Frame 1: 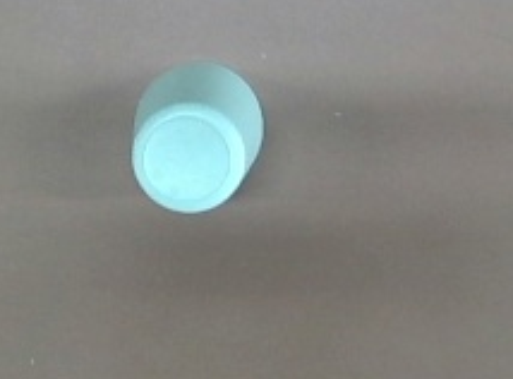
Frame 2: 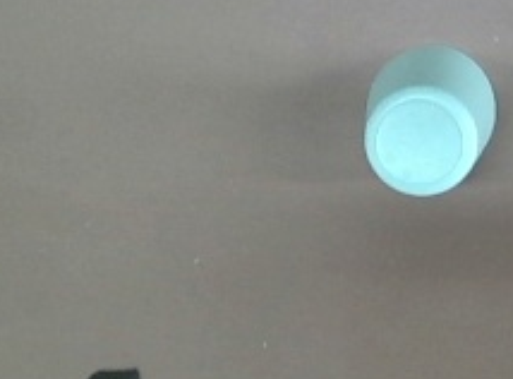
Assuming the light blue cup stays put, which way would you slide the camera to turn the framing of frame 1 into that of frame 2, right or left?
Left.
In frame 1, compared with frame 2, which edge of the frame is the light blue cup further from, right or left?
Right.
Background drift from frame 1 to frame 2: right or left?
Right.
